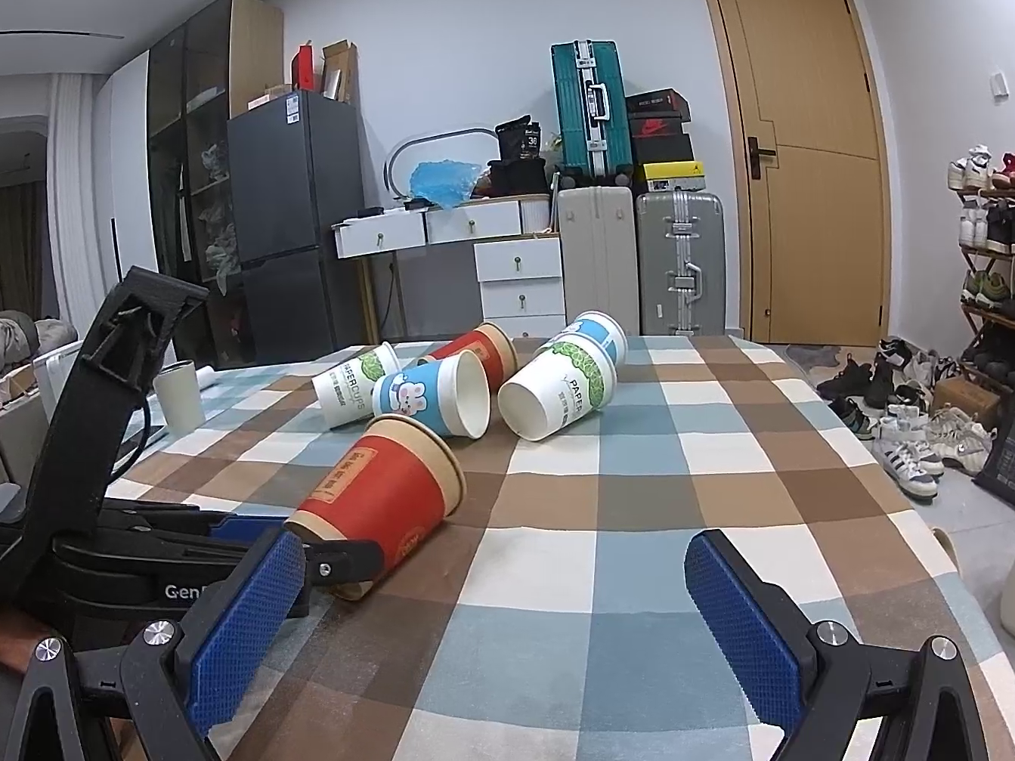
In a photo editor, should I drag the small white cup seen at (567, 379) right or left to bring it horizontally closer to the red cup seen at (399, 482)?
left
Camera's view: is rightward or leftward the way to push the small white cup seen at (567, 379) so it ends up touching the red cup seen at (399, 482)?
leftward
